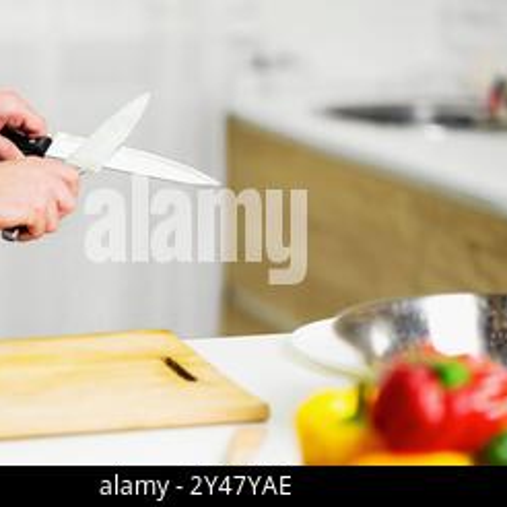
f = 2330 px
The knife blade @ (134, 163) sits 7.9 feet from the camera.
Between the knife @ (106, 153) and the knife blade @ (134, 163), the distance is 0.3 feet.
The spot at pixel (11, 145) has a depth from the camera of 8.3 feet.
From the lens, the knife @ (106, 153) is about 7.6 feet away.
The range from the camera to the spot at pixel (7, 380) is 7.0 feet.
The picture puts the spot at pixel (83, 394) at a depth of 6.9 feet.
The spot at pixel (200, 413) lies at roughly 6.7 feet from the camera.
